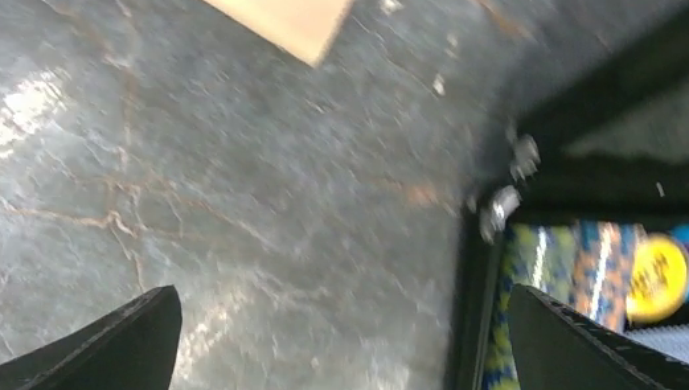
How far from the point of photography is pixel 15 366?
0.093m

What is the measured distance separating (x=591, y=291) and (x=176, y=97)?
230 mm

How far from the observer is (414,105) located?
11.58 inches

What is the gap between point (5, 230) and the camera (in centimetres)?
23.6

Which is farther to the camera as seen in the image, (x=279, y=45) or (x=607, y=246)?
(x=607, y=246)

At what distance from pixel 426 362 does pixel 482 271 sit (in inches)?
2.67

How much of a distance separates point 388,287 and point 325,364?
52 mm

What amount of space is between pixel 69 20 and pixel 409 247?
0.620 feet

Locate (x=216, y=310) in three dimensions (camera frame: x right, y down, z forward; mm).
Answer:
(-62, 55, 273)

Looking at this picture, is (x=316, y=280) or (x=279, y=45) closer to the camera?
(x=279, y=45)

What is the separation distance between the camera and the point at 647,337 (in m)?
0.350

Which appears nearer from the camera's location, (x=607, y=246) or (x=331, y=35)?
(x=331, y=35)

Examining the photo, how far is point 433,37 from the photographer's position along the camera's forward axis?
11.51 inches

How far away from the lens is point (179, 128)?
25.5 cm

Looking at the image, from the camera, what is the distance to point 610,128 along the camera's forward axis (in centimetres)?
26.3

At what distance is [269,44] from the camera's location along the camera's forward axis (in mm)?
264

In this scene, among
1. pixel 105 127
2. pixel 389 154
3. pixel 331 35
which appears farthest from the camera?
pixel 389 154

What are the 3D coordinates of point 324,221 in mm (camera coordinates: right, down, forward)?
(-10, 13, 286)

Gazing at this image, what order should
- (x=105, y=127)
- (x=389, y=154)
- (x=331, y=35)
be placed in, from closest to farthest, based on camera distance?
(x=105, y=127) < (x=331, y=35) < (x=389, y=154)

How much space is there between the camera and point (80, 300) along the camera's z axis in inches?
9.85

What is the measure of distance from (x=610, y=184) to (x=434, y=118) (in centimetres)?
9.8

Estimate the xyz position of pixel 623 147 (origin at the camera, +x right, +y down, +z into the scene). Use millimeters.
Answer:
(139, -23, 284)

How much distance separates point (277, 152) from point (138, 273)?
8.4 cm
